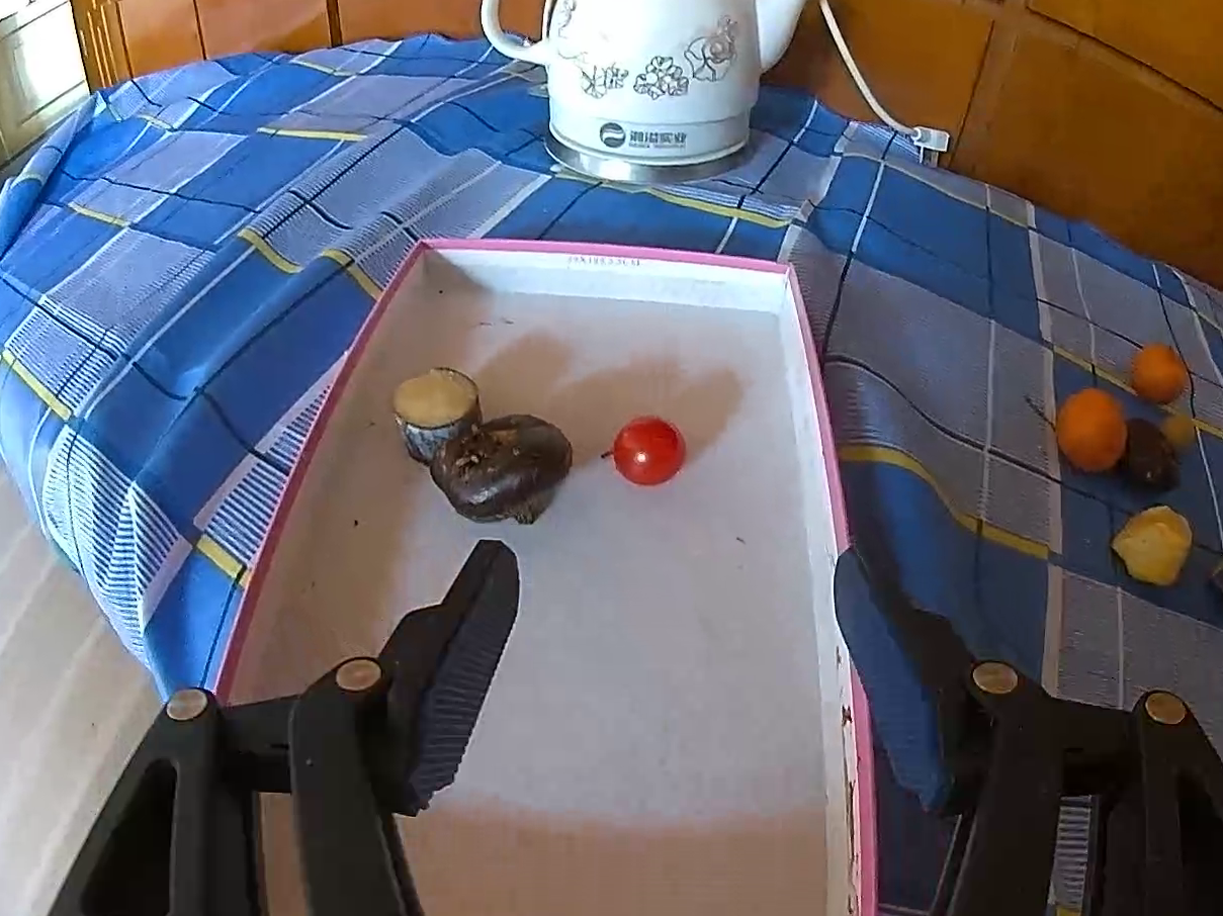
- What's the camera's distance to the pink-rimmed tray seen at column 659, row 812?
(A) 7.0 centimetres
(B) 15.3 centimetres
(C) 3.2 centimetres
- (B)
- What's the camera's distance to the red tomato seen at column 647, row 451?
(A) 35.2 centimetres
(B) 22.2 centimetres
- (B)
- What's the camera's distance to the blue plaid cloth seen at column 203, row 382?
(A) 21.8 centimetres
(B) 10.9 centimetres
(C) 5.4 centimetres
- (A)
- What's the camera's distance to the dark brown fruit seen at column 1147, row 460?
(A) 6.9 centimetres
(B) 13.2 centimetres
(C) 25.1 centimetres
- (C)
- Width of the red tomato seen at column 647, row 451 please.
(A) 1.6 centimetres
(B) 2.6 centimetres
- (B)
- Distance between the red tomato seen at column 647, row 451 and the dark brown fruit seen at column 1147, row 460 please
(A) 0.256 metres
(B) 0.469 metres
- (A)
